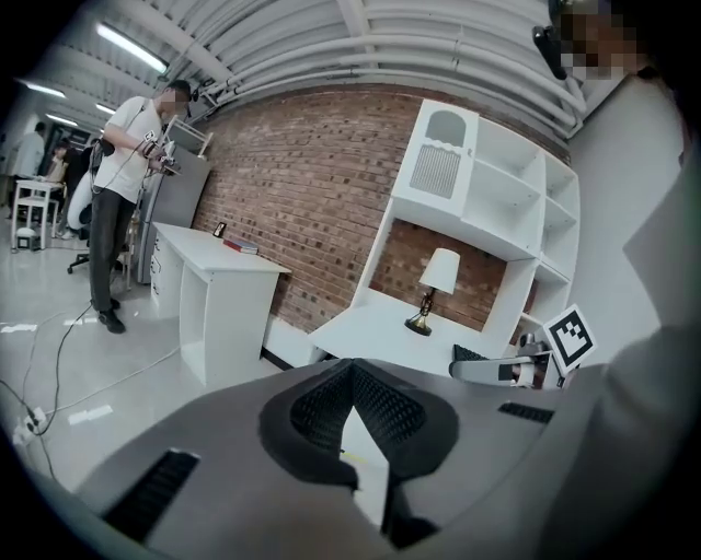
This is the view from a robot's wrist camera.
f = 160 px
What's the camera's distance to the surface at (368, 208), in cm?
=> about 97.4 cm
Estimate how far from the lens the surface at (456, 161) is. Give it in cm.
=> about 55.3 cm
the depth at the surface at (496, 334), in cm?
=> about 62.2 cm
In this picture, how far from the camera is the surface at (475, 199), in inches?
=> about 29.3 in
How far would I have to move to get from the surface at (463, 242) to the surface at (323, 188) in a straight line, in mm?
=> about 954 mm
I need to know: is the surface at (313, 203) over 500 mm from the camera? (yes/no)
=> yes
